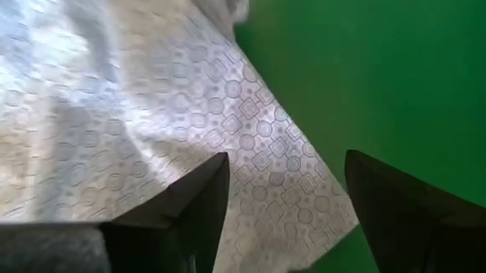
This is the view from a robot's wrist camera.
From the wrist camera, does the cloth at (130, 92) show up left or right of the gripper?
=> Left.
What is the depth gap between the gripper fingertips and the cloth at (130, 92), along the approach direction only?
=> 51 mm.
